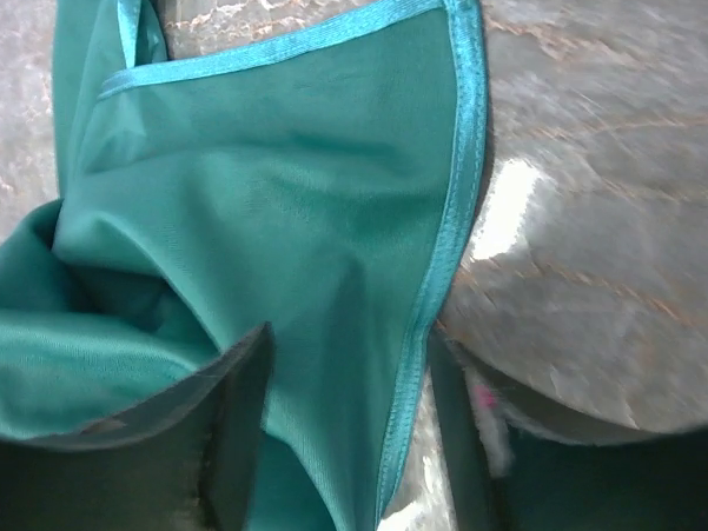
In this picture, how far from the camera is the cloth at (335, 260)?
Answer: 6.1 in
What's the distance between pixel (110, 264) and the cloth at (335, 260)?
Answer: 4.0 in
For pixel (110, 264) and pixel (270, 246), whose distance to the camera is larger?
Answer: pixel (110, 264)
does pixel (401, 281) exceed 2.6 in in distance from the camera
Answer: yes
Give the depth of pixel (452, 320) relative to the camera.
Answer: 5.9 in
how far away is pixel (558, 426) from the camera in this shot
Answer: 2.8 in
Find the depth of pixel (371, 38).
Answer: 5.8 in
